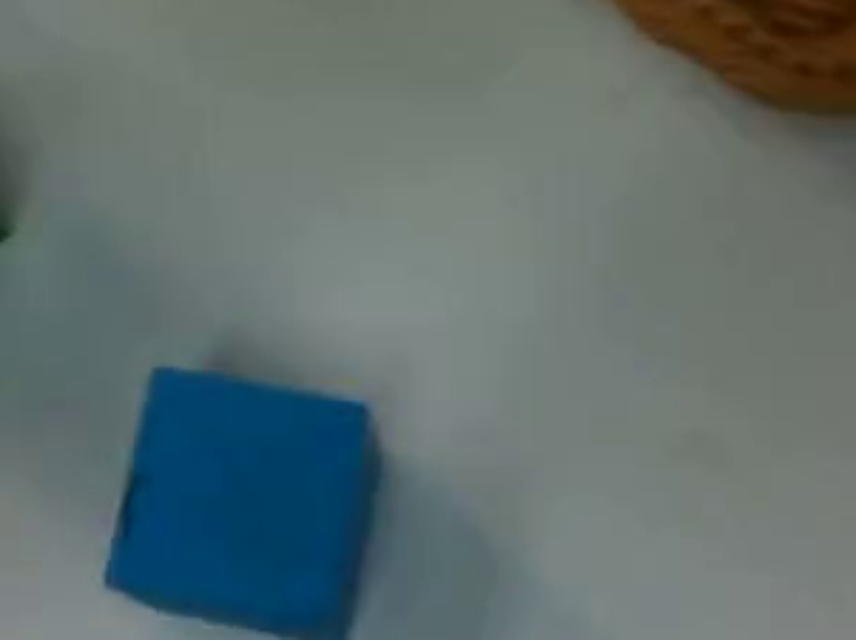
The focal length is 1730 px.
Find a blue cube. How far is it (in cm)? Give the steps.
Pixel: (248, 490)
Endpoints: (128, 479), (368, 529)
Apparent size = sqrt((368 - 128)^2 + (529 - 479)^2) = 245 px
True size ≈ 5.3 cm
Distance = focal length * true size / apparent size = 1730 * 5.3 / 245 = 37.4 cm
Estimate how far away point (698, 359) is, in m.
0.414
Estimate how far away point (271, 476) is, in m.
0.366
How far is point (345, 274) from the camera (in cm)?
42.8
